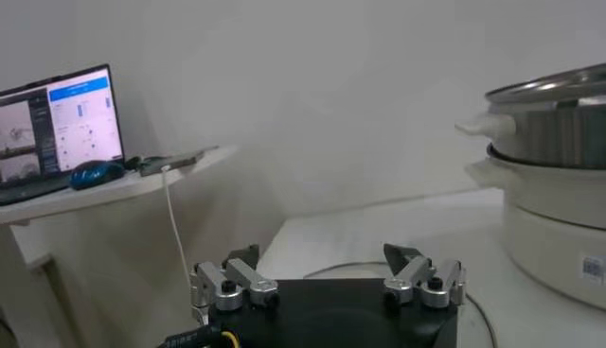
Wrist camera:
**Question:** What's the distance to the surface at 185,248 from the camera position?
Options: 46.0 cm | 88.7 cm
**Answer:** 88.7 cm

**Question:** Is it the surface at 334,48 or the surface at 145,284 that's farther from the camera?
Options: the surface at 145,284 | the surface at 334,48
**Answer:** the surface at 145,284

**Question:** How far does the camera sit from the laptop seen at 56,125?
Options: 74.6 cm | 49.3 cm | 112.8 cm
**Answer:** 74.6 cm

